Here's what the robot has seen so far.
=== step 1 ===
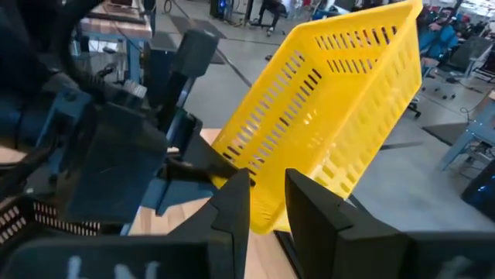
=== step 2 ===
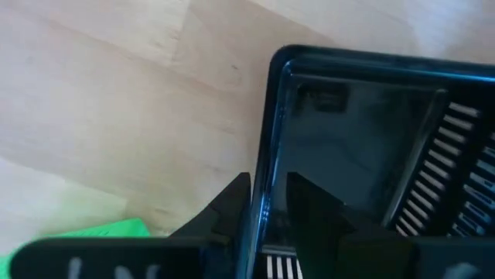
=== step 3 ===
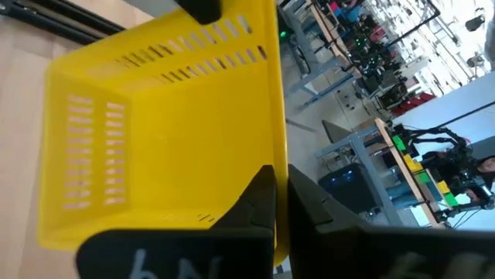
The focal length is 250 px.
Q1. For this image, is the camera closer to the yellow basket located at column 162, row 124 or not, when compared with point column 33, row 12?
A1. Yes

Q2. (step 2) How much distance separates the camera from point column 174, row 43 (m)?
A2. 0.13

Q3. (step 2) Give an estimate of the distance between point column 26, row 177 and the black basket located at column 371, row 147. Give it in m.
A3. 0.22

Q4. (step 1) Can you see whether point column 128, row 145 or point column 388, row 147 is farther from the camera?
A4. point column 388, row 147

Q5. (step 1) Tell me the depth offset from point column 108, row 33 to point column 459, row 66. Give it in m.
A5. 2.63

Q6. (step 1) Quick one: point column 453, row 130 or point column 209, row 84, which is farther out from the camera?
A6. point column 453, row 130

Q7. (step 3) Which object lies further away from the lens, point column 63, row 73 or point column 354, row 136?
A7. point column 354, row 136

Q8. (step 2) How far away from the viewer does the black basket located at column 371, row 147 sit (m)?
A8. 0.15

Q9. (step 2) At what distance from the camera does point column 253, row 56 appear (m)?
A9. 0.13

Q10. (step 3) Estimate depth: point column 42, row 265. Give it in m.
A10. 0.27

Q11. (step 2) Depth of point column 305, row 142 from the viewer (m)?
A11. 0.15

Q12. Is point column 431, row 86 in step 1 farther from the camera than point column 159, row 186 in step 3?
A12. Yes

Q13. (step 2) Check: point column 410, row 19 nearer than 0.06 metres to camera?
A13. No

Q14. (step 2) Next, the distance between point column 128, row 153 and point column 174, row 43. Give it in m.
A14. 0.07

